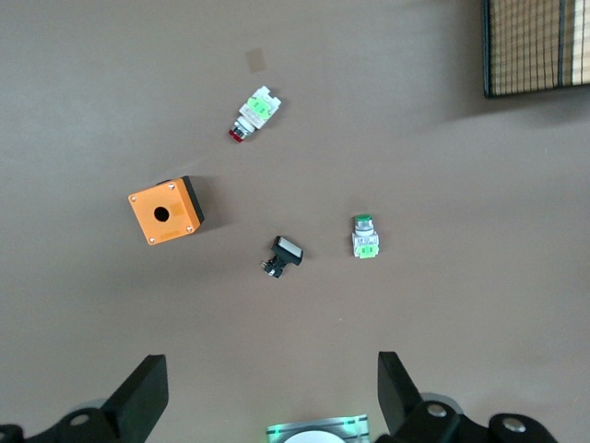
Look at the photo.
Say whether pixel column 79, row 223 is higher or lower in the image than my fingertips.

higher

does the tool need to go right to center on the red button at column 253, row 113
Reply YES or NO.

NO

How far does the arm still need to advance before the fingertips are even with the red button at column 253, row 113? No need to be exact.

35 centimetres

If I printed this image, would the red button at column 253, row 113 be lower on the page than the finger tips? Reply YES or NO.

NO

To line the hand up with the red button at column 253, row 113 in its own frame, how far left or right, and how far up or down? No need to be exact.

left 5 centimetres, then up 19 centimetres

